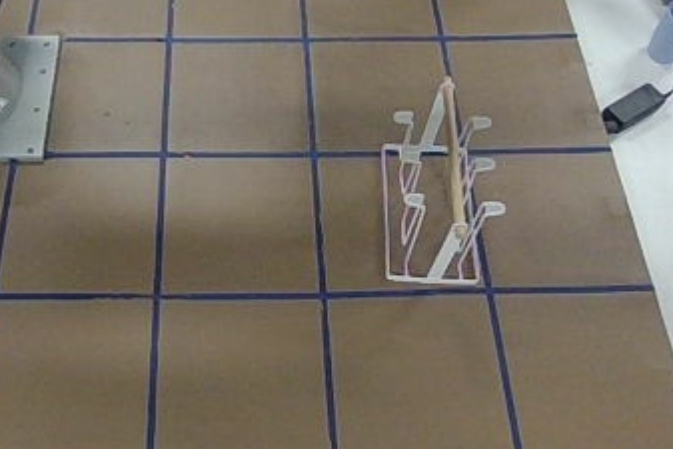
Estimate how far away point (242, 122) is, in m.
1.213
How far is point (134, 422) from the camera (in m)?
0.975
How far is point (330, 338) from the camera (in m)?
1.027
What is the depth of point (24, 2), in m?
1.341
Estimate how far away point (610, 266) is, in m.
1.078
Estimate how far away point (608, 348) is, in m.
1.018
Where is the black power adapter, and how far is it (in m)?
(634, 106), 1.288 m
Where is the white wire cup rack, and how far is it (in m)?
(432, 218), 1.117 m
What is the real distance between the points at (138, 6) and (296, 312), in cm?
64.3
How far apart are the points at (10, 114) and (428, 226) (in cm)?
68.7
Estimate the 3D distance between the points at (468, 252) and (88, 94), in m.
0.660
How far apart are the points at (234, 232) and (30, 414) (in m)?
0.382
